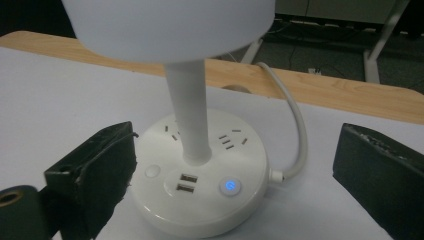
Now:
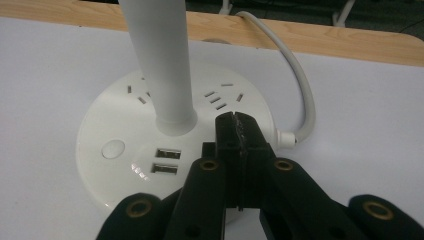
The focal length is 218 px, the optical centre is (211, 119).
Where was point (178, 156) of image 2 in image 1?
[195, 180]
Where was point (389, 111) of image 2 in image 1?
hidden
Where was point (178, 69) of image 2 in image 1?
[199, 125]
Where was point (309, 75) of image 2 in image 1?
[308, 124]
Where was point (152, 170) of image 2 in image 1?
[177, 188]
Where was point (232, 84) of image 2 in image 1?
[240, 130]
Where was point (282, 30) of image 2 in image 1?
[294, 80]
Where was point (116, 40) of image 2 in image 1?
[158, 85]
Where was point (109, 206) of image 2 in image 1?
[147, 209]
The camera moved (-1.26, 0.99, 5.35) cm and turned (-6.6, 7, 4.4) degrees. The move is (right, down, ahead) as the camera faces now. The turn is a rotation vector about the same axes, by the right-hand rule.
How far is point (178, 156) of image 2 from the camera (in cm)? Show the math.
Match in image 1: (195, 180)
Lens distortion: small
Corrected for the turn = (195, 180) rotated by (6.6, -7, -4.4) degrees = (172, 156)
Shift in x = 172 - 178 = -6 px, too small to triangulate
Depth ~ 11.5 cm
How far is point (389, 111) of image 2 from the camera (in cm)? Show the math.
Match in image 1: hidden, so can't triangulate
Depth ~ 17.4 cm
